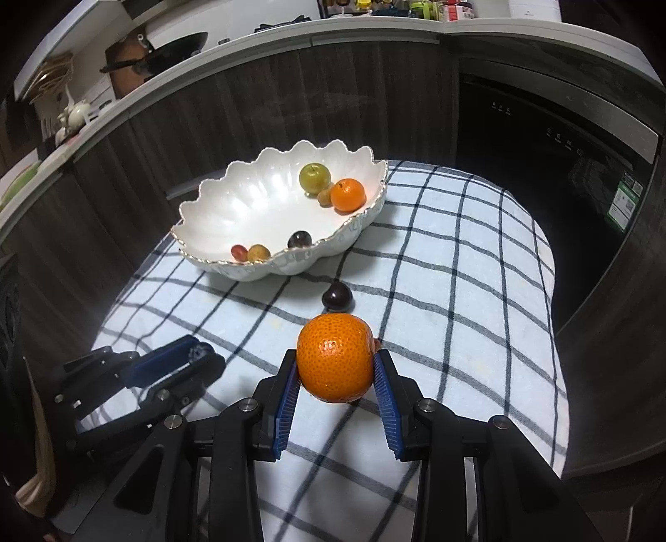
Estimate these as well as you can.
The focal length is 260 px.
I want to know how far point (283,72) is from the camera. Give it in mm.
Depth: 492 millimeters.

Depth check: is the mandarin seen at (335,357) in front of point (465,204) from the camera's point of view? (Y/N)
Y

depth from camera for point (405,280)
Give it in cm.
Somewhere near 25.2 centimeters.

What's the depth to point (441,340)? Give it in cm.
Roughly 20.2 centimeters from the viewpoint.

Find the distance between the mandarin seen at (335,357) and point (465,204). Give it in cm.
Straight line: 31.8 centimeters.

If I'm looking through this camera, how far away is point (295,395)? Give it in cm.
I'd estimate 10.4 centimeters.

